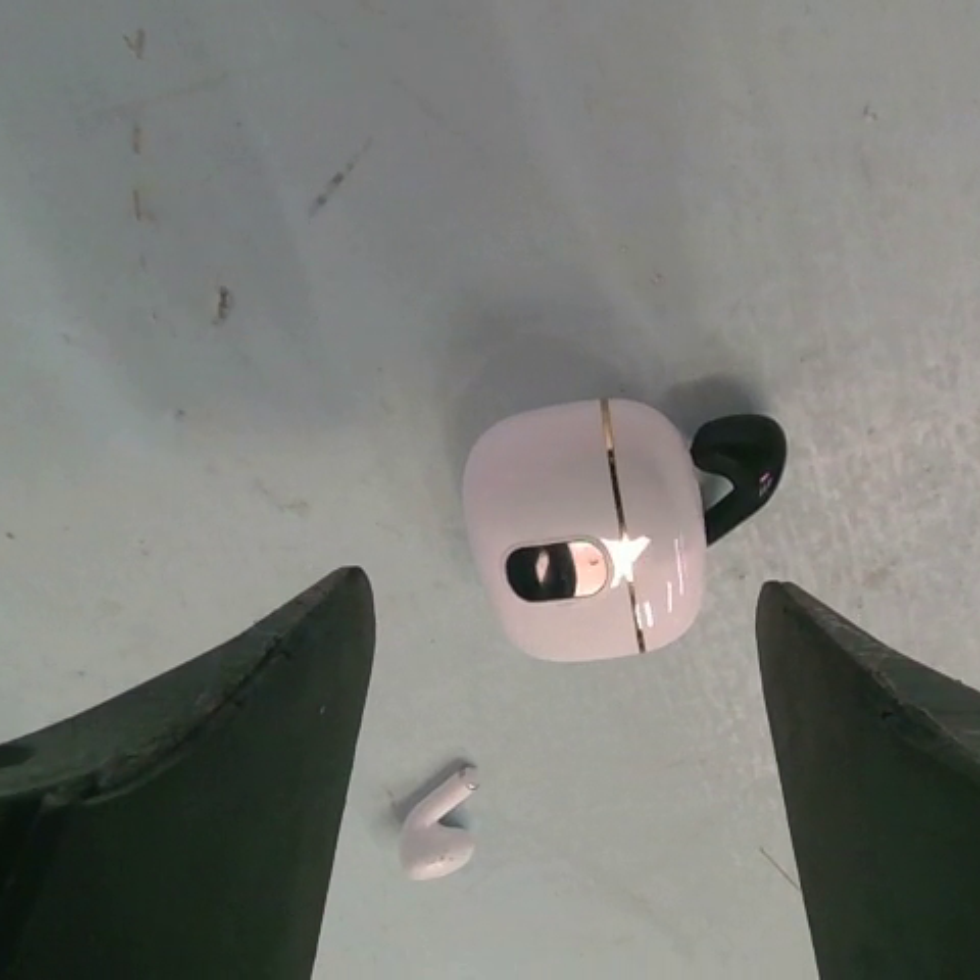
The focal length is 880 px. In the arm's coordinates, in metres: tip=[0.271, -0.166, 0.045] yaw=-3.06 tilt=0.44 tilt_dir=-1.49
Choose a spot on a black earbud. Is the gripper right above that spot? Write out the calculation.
Black earbud: at (740, 439)
Going straight down, the gripper lands at: (556, 556)
Gap right in the picture ≈ 0.036 m
Gap up in the picture ≈ 0.017 m
Picture right, in the arm's axes = (cos(yaw), sin(yaw)) = (cos(-3.06), sin(-3.06)) = (-0.997, -0.082)
Picture up, in the arm's axes = (-sin(yaw), cos(yaw)) = (0.082, -0.997)
Move = gap right × picture right + gap up × picture up = 0.036 × (-0.997, -0.082) + 0.017 × (0.082, -0.997) = (-0.034, -0.020) m
Target = tip + move = (0.271, -0.166) + (-0.034, -0.020) = (0.237, -0.186) m
Length of the move = √((-0.034)² + (-0.020)²) = 0.039 m
Lined up (within 0.02 m)? 0.039 ≥ 0.02, so no
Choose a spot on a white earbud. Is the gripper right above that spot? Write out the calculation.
White earbud: at (433, 846)
Going straight down, the gripper lands at: (556, 556)
Gap right in the picture ≈ -0.031 m
Gap up in the picture ≈ -0.093 m
Picture right, in the arm's axes = (cos(yaw), sin(yaw)) = (cos(-3.06), sin(-3.06)) = (-0.997, -0.082)
Picture up, in the arm's axes = (-sin(yaw), cos(yaw)) = (0.082, -0.997)
Move = gap right × picture right + gap up × picture up = -0.031 × (-0.997, -0.082) + (-0.093) × (0.082, -0.997) = (0.023, 0.095) m
Target = tip + move = (0.271, -0.166) + (0.023, 0.095) = (0.294, -0.071) m
Length of the move = √(0.023² + 0.095²) = 0.098 m
Lined up (within 0.02 m)? 0.098 ≥ 0.02, so no
